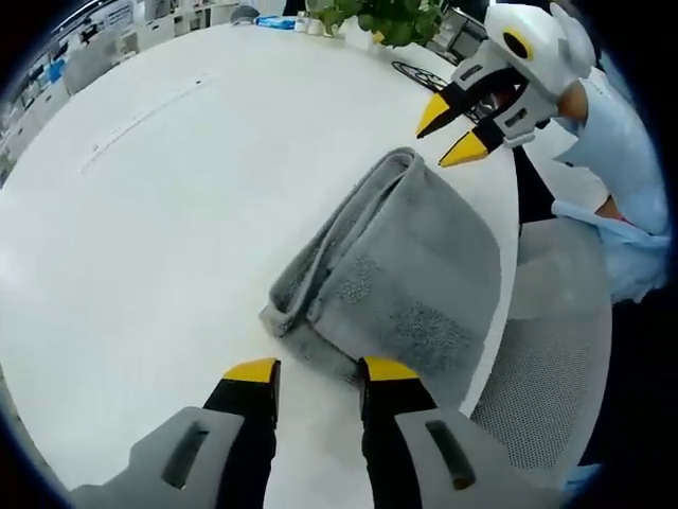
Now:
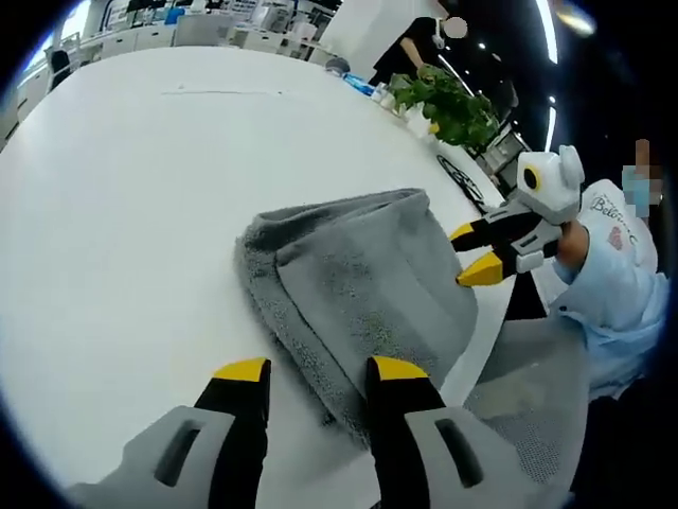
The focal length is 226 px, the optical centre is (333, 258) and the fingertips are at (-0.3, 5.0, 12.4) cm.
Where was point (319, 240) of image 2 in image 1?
[339, 280]
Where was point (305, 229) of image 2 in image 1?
[321, 275]
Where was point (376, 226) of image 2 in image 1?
[388, 227]
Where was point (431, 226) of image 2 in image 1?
[436, 188]
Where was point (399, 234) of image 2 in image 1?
[409, 217]
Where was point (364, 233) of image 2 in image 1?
[379, 243]
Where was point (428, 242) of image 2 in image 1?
[438, 207]
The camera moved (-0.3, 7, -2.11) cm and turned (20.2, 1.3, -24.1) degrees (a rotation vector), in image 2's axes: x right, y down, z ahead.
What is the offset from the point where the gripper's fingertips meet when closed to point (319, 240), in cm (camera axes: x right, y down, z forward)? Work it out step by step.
Match in image 1: (339, 280)
Lens distortion: small
With the camera's turn undone = (339, 280) rotated by (-20.2, -1.3, 24.1) degrees = (306, 364)
Disparity in y = 364 - 240 = 124 px
Pixels from centre = 364 - 258 = 106 px
Depth = (focal length × move down - pixels from centre × move ahead) / disparity = (226 × 7 - 106 × (-2.11)) / 124 = (1582 - (-223.66)) / 124 = 1805.66 / 124 = 14.6 cm
Right of the camera = (x - centre x) × depth / focal length = (319 - 333) × 14.6 / 226 = -0.9 cm
Down from the camera = (y - centre y) × depth / focal length = (240 - 258) × 14.6 / 226 = -1.2 cm
From the fingertips = (right, down, depth) - fingertips = (-0.9, -1.2, 14.6) - (-0.3, 5.0, 12.4) = (-0.6, -6.2, 2.2) cm
Between the fingers? no
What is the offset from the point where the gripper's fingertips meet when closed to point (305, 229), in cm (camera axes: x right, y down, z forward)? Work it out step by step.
Match in image 1: (321, 275)
Lens distortion: small
With the camera's turn undone = (321, 275) rotated by (-20.2, -1.3, 24.1) degrees = (291, 350)
Disparity in y = 350 - 229 = 121 px
Pixels from centre = 350 - 258 = 92 px
Depth = (focal length × move down - pixels from centre × move ahead) / disparity = (226 × 7 - 92 × (-2.11)) / 121 = (1582 - (-194.12)) / 121 = 1776.12 / 121 = 14.7 cm
Right of the camera = (x - centre x) × depth / focal length = (305 - 333) × 14.7 / 226 = -1.8 cm
Down from the camera = (y - centre y) × depth / focal length = (229 - 258) × 14.7 / 226 = -1.9 cm
From the fingertips = (right, down, depth) - fingertips = (-1.8, -1.9, 14.7) - (-0.3, 5.0, 12.4) = (-1.5, -6.9, 2.3) cm
Between the fingers? no
